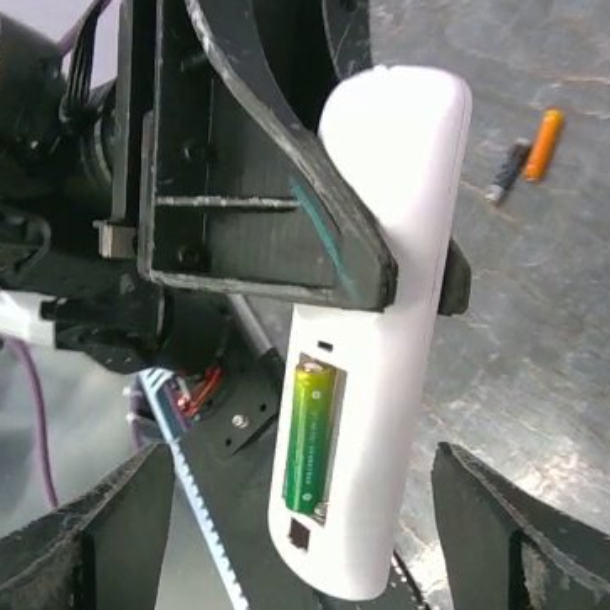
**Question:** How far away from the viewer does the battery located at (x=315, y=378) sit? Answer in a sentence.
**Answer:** The battery is at a depth of 6.9 inches.

